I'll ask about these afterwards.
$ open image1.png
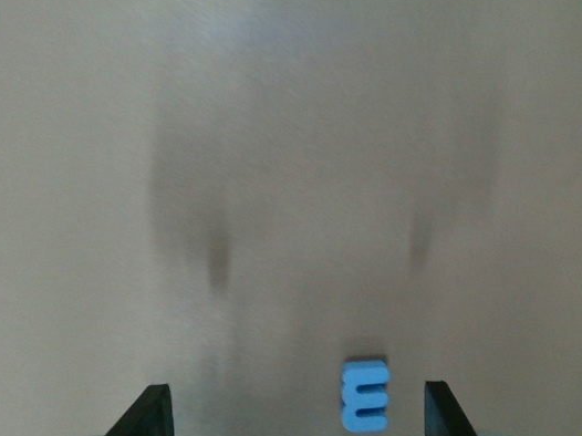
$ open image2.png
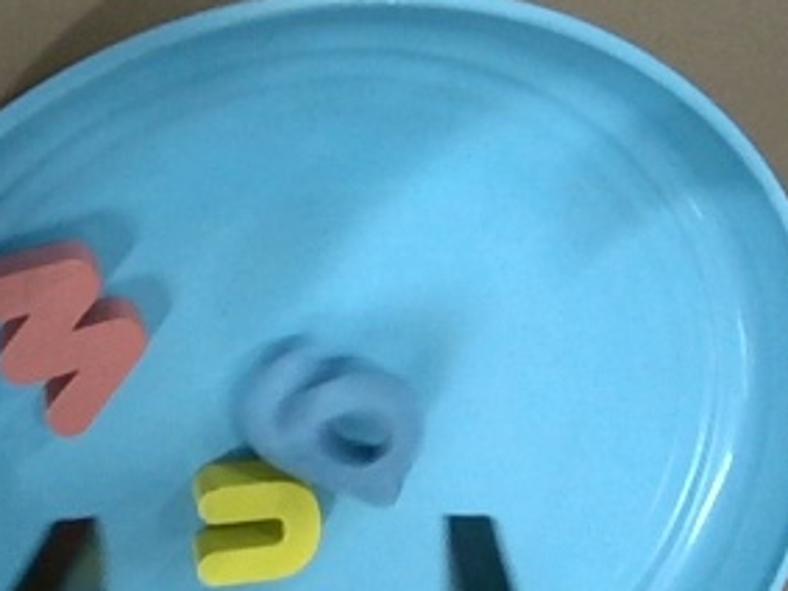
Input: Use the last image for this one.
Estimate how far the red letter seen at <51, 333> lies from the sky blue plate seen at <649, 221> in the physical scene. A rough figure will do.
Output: Approximately 4 inches.
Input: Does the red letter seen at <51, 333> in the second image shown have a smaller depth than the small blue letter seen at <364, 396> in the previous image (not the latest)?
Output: Yes.
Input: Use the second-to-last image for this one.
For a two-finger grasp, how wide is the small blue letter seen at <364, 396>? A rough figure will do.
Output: Approximately 1 inch.
